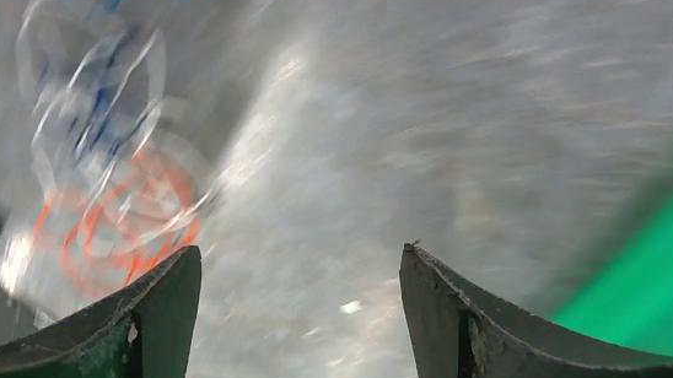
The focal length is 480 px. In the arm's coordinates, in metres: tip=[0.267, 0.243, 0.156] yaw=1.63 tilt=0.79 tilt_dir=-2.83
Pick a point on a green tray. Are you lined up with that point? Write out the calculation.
Green tray: pixel (645, 293)
Spot straight below the gripper: (357, 200)
Error right in the image: about 0.139 m
Error up in the image: about -0.034 m
Image right, in the arm's axes = (cos(yaw), sin(yaw)) = (cos(1.63), sin(1.63)) = (-0.059, 0.998)
Image up, in the arm's axes = (-sin(yaw), cos(yaw)) = (-0.998, -0.059)
Move = error right * image right + error up * image up = 0.139 * (-0.059, 0.998) + (-0.034) * (-0.998, -0.059) = (0.026, 0.141) m
Target = tip + move = (0.267, 0.243) + (0.026, 0.141) = (0.293, 0.384) m
Length of the move = sqrt(0.026^2 + 0.141^2) = 0.143 m
Lined up (within 0.02 m)? 0.143 >= 0.02, so no
